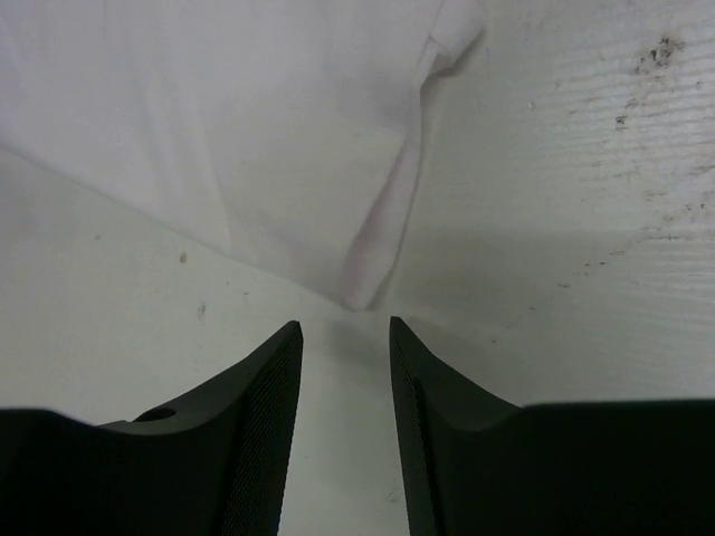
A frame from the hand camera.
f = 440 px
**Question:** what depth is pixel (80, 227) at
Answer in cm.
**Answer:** Maybe 25.3 centimetres.

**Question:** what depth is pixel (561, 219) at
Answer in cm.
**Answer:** Maybe 13.2 centimetres.

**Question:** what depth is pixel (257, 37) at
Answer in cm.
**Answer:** Maybe 17.6 centimetres.

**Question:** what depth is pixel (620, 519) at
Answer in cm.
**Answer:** Maybe 2.9 centimetres.

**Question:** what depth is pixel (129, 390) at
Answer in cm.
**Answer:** Maybe 25.2 centimetres.

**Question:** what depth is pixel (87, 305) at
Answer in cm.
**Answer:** Maybe 26.0 centimetres.

